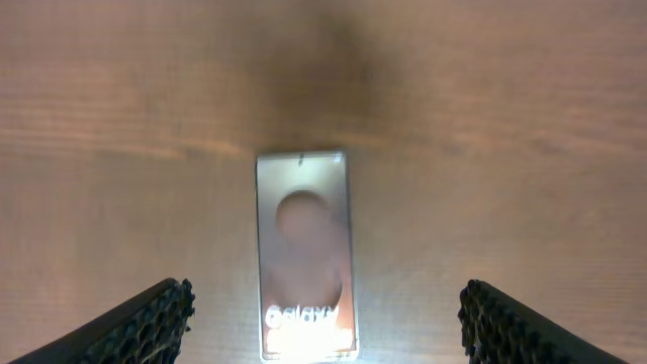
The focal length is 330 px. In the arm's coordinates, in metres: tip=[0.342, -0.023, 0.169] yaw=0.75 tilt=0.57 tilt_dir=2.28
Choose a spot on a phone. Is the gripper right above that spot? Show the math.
Phone: at (304, 252)
Going straight down, the gripper lands at: (317, 247)
Gap right in the picture ≈ -0.010 m
Gap up in the picture ≈ -0.004 m
Picture right, in the arm's axes = (cos(yaw), sin(yaw)) = (cos(0.75), sin(0.75)) = (0.732, 0.682)
Picture up, in the arm's axes = (-sin(yaw), cos(yaw)) = (-0.682, 0.732)
Move = gap right × picture right + gap up × picture up = -0.010 × (0.732, 0.682) + (-0.004) × (-0.682, 0.732) = (-0.005, -0.010) m
Target = tip + move = (0.342, -0.023) + (-0.005, -0.010) = (0.337, -0.033) m
Distance to move = √((-0.005)² + (-0.010)²) = 0.011 m
Lined up (within 0.02 m)? 0.011 < 0.02, so yes
